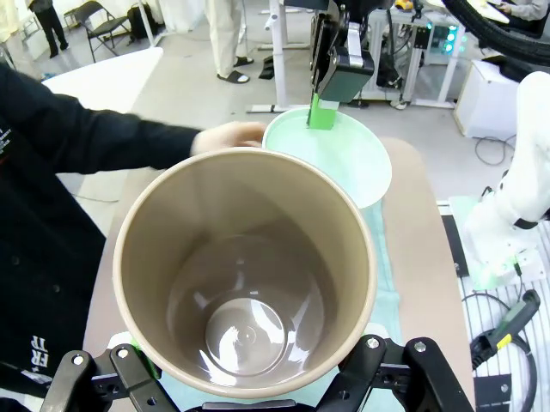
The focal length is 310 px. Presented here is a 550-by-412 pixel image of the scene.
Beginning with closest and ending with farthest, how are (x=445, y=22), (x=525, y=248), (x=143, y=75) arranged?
(x=525, y=248) < (x=143, y=75) < (x=445, y=22)

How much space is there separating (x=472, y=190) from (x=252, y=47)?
2212mm

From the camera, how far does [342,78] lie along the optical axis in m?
0.21

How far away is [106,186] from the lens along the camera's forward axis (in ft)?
5.69

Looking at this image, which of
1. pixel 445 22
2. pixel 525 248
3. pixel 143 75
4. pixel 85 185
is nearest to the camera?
pixel 525 248

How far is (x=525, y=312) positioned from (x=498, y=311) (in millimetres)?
67

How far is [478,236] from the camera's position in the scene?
564 millimetres

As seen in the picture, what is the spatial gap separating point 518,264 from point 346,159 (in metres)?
0.54

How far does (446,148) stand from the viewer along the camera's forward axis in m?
1.75

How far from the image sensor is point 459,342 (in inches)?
14.55

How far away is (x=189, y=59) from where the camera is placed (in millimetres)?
2595

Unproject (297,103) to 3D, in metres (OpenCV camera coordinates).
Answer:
(0.199, -0.747, 2.044)

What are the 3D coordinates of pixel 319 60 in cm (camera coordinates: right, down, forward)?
(4.2, -12.6, 23.6)

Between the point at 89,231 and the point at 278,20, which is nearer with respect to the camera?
the point at 89,231

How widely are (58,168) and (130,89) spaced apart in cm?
51.2

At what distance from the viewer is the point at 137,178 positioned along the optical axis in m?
0.59

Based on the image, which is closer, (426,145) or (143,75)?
(143,75)

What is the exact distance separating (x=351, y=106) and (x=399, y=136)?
39.9 cm

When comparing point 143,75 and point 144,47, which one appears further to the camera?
point 144,47

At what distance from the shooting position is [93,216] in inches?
63.23

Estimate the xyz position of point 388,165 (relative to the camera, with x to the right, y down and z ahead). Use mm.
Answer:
(108, -43, 265)

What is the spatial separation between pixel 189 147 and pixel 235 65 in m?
2.25

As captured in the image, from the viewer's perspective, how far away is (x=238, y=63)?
7.962 ft
